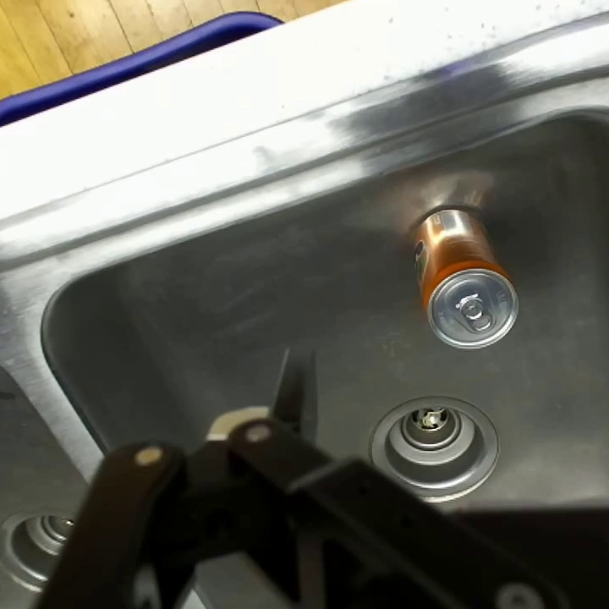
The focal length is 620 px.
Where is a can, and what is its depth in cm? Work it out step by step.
Location: (466, 288)
Edge pixels: (422, 298), (495, 262)
Apparent span = sqrt((495 - 422)**2 + (298 - 262)**2) = 81 px
Actual span ~ 4.8 cm
Depth = focal length * actual span / apparent span = 620 * 4.8 / 81 = 36.7 cm
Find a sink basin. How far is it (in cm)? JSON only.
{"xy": [120, 305], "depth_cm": 43.5}
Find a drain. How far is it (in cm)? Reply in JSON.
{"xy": [432, 441], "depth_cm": 58.5}
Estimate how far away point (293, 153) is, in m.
0.30
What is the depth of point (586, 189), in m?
0.42
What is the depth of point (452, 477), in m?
0.58
